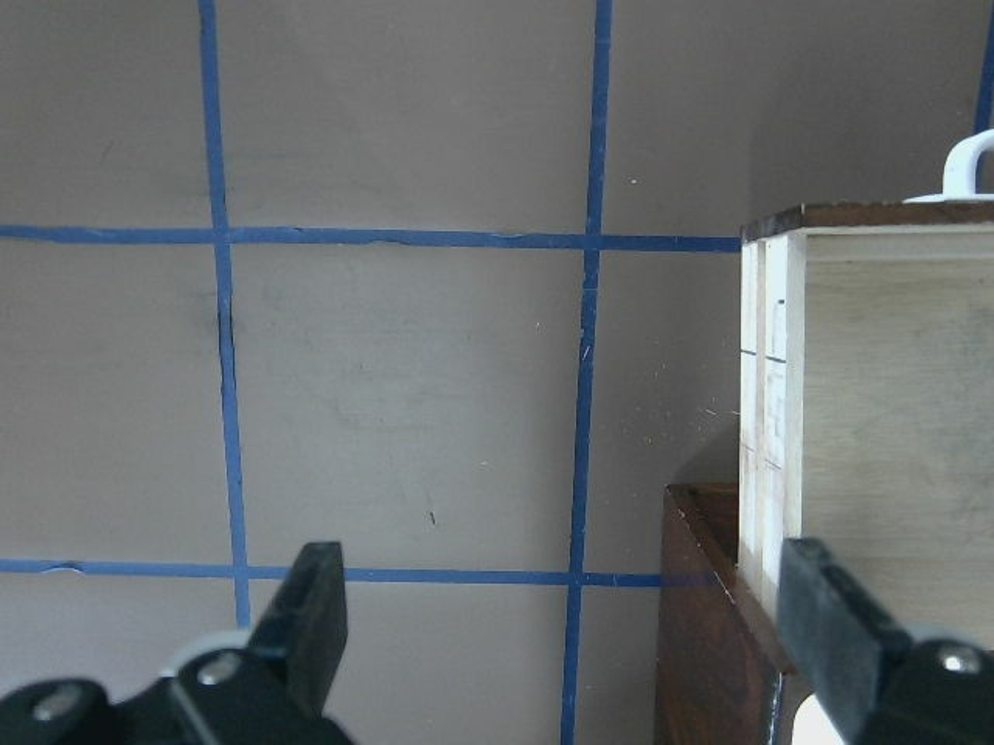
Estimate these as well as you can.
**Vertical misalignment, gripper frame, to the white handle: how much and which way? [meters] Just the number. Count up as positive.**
0.099

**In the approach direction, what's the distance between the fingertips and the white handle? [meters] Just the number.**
0.200

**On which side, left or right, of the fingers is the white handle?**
right

